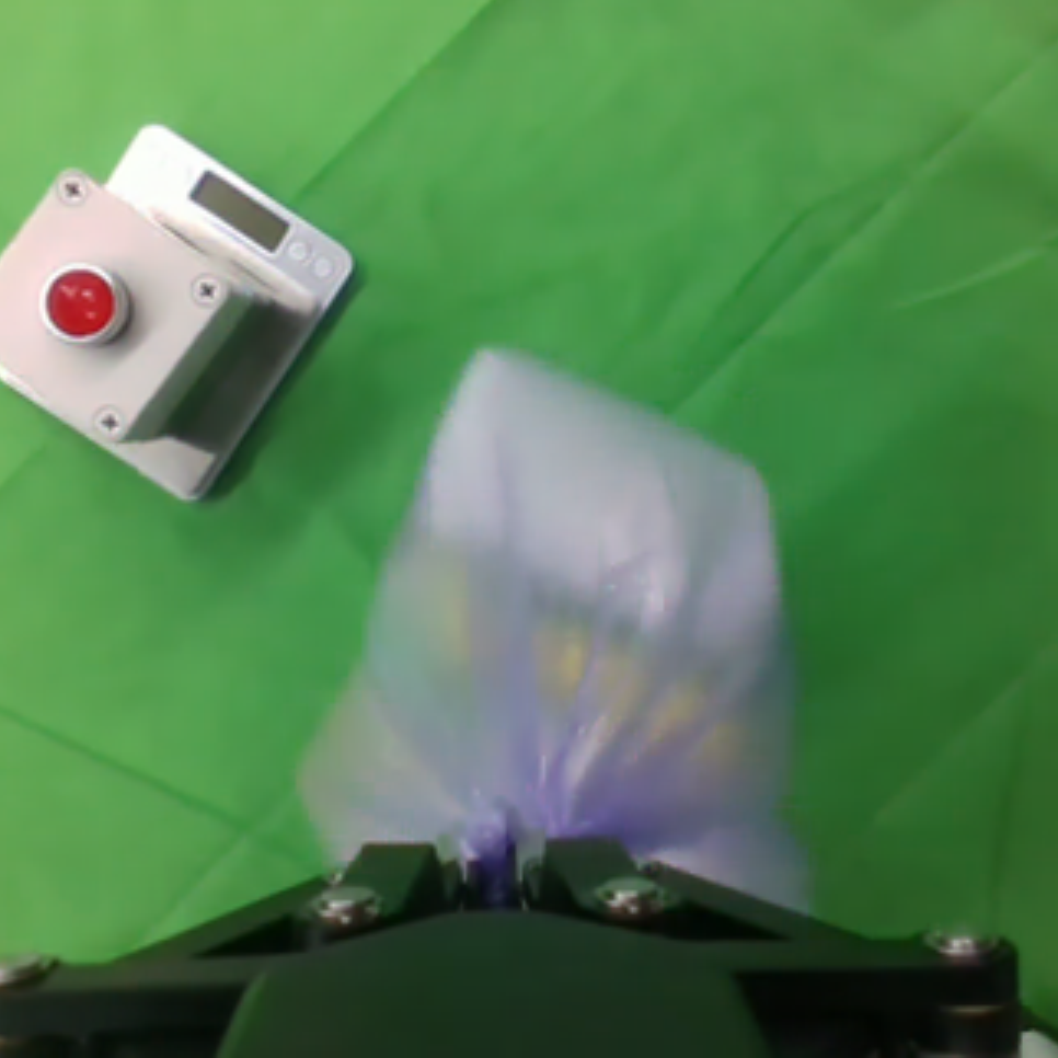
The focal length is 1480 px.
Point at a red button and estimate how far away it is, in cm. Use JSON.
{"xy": [87, 297], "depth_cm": 52.3}
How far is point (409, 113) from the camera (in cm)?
62.8
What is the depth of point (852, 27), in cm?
61.8
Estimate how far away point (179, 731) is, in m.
0.642
